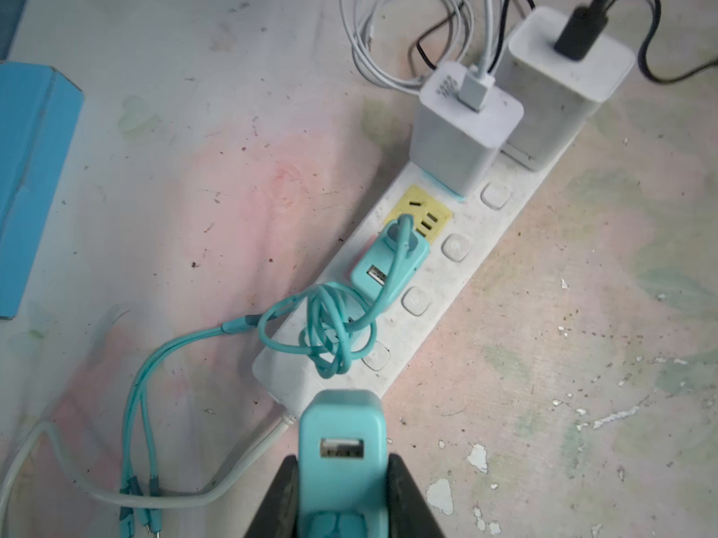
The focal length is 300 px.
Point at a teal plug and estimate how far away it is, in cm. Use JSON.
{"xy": [344, 431], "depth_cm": 7.8}
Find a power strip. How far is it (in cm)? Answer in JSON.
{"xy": [485, 212], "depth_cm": 19.2}
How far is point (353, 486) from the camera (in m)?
0.07
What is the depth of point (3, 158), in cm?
23.0
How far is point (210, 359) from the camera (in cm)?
22.5
